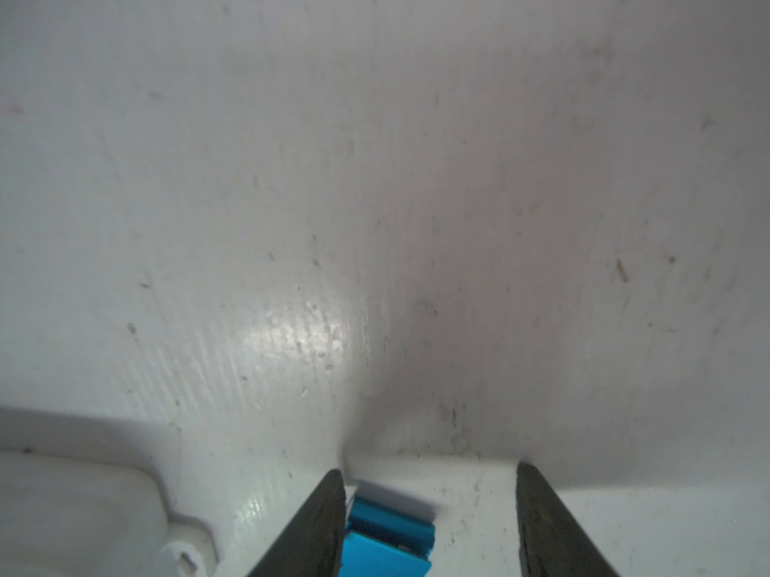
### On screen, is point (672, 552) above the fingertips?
no

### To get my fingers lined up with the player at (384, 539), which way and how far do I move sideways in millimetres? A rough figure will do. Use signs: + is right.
-6

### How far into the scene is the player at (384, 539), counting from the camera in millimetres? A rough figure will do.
96

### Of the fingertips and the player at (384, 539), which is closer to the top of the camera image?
the fingertips

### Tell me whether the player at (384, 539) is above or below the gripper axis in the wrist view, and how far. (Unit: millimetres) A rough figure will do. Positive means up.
-15

